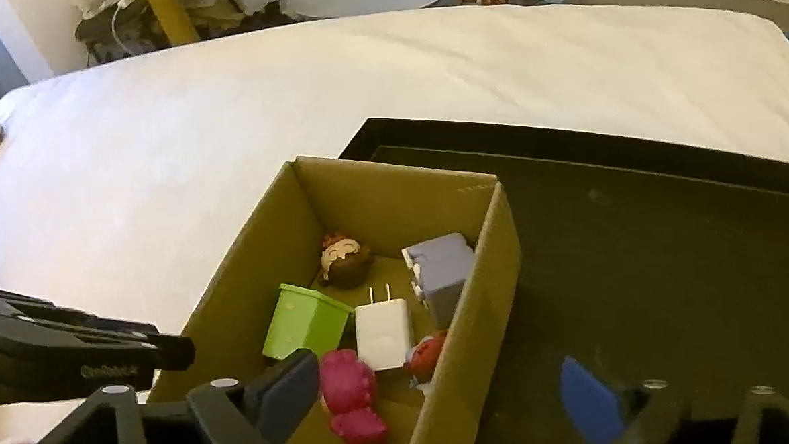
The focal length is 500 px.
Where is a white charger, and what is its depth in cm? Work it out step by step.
Location: (382, 323)
Edge pixels: (355, 331), (410, 325)
Size in pixels = sqrt((410 - 355)^2 + (331 - 325)^2) = 55 px
Real size ≈ 3.6 cm
Distance = focal length * real size / size in pixels = 500 * 3.6 / 55 = 32.7 cm
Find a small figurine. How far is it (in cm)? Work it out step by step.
Location: (344, 259)
Edge pixels: (340, 288), (349, 238)
Size in pixels = sqrt((349 - 340)^2 + (288 - 238)^2) = 51 px
Real size ≈ 3.7 cm
Distance = focal length * real size / size in pixels = 500 * 3.7 / 51 = 36.3 cm
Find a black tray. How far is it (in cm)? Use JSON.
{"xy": [684, 265], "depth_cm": 33.7}
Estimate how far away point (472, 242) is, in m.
0.334
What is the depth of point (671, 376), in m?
0.292
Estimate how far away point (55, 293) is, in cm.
46.3
